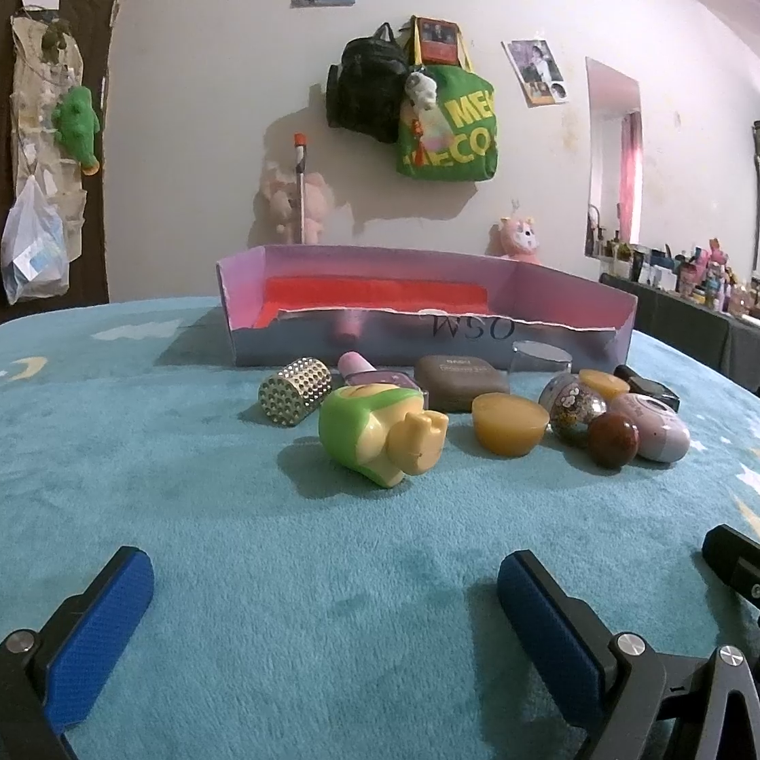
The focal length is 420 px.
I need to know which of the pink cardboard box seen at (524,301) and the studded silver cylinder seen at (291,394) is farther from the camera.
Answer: the pink cardboard box
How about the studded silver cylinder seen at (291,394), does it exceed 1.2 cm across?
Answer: yes
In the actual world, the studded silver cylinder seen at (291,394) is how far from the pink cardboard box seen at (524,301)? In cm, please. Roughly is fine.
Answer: 38 cm
